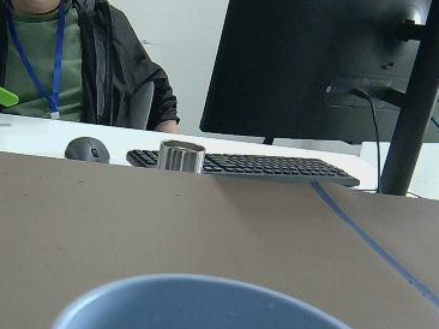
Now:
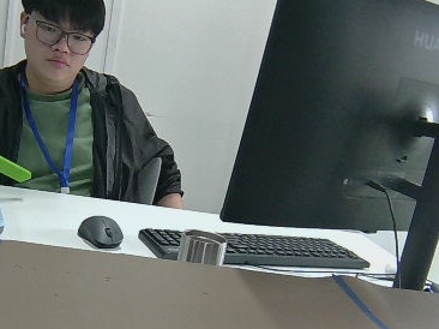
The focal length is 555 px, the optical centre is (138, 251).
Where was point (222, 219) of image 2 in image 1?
[201, 129]
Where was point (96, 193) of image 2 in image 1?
[86, 118]
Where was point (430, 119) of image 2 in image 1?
[417, 21]
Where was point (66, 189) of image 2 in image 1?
[56, 114]
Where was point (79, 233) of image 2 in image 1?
[66, 155]
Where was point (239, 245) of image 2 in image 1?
[227, 164]
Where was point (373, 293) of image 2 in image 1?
[349, 197]
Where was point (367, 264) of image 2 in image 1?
[357, 182]
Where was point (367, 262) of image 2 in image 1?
[357, 180]
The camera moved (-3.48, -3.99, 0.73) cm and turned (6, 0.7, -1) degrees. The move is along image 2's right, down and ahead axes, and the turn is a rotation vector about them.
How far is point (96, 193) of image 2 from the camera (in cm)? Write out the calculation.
Same point in image 1: (86, 118)
Lens distortion: small
Corrected for the turn = (86, 118) rotated by (-6, -0.7, 1) degrees = (82, 177)
Disparity in y = 177 - 193 = -16 px
Pixels from centre = 177 - 251 = -74 px
Depth = (focal length * move down - pixels from centre * move ahead) / disparity = (555 * (-3.99) - (-74) * 0.73) / (-16) = (-2214.45 - (-54.02)) / (-16) = -2160.43 / (-16) = 135.0 cm
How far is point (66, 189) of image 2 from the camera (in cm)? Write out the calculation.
Same point in image 1: (56, 114)
Lens distortion: small
Corrected for the turn = (56, 114) rotated by (-6, -0.7, 1) degrees = (53, 173)
Disparity in y = 173 - 189 = -16 px
Pixels from centre = 173 - 251 = -78 px
Depth = (focal length * move down - pixels from centre * move ahead) / disparity = (555 * (-3.99) - (-78) * 0.73) / (-16) = (-2214.45 - (-56.94)) / (-16) = -2157.51 / (-16) = 134.8 cm
